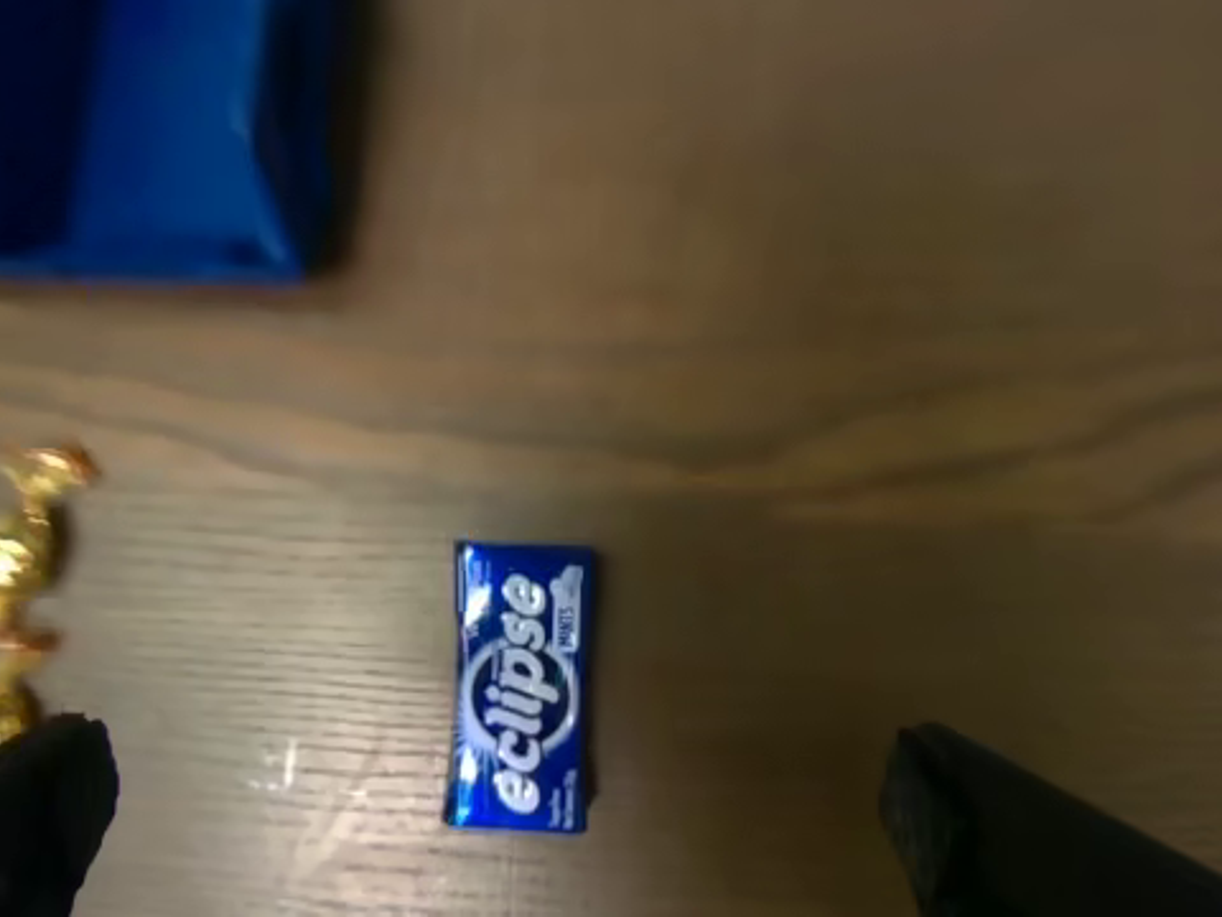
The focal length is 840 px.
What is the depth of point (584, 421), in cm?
25.9
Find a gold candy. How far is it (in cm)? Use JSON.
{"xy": [19, 546], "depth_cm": 24.5}
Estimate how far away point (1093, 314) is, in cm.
26.0
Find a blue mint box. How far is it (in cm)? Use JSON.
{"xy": [518, 790], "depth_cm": 22.1}
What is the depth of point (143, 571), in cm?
25.6
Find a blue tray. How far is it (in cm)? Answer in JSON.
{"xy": [70, 138], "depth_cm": 26.5}
